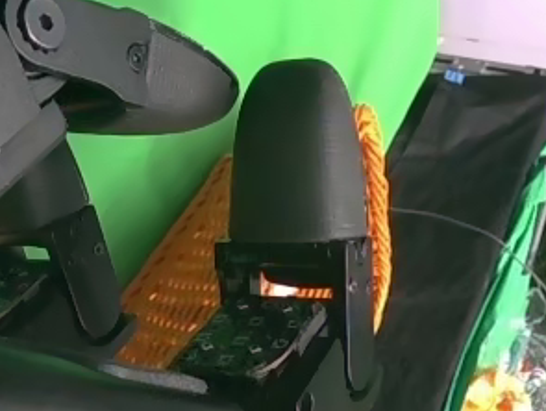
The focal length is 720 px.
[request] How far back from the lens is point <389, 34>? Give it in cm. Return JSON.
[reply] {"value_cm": 67.6}
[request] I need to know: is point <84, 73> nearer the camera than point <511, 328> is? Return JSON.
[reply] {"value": true}
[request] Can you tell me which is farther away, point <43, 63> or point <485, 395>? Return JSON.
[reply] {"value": "point <485, 395>"}
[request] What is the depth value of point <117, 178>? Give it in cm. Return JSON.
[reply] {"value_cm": 34.9}
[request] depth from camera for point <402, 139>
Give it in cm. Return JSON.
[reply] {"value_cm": 125.2}
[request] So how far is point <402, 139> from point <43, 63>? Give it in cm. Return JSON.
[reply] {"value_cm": 117.0}
